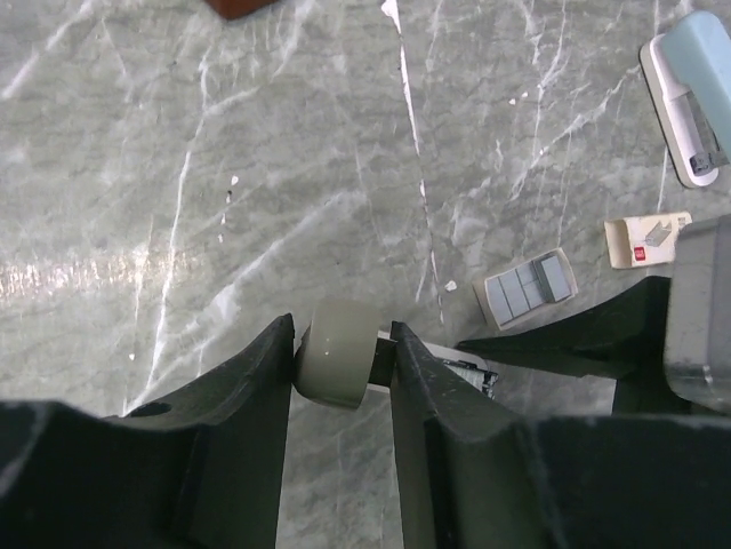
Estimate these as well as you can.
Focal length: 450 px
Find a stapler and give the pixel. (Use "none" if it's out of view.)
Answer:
<699, 69>
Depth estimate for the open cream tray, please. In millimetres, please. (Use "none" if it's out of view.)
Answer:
around 257 mm
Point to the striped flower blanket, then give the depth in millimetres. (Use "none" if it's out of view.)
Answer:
none
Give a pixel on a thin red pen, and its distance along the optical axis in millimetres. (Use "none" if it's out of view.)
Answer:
none
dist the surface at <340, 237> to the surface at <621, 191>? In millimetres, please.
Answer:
around 194 mm
